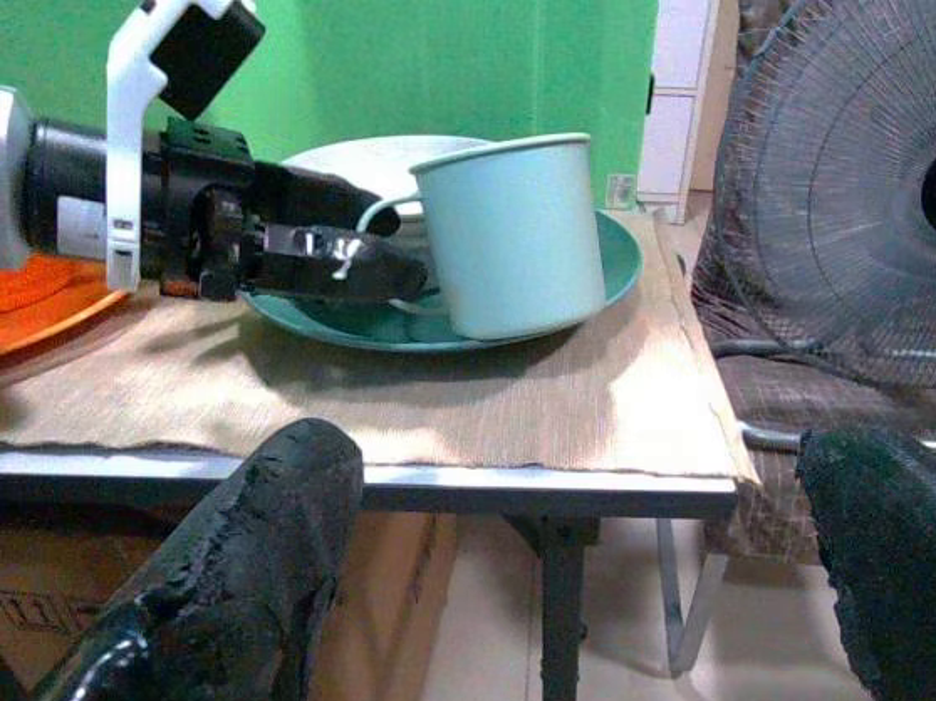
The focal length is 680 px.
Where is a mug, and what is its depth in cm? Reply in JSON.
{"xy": [509, 205], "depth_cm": 27.4}
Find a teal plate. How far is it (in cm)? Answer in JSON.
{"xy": [299, 317], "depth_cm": 33.6}
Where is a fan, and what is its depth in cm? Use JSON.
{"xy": [896, 168], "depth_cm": 60.4}
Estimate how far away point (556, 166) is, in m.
0.278
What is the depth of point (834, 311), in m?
0.694
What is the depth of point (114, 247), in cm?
22.8
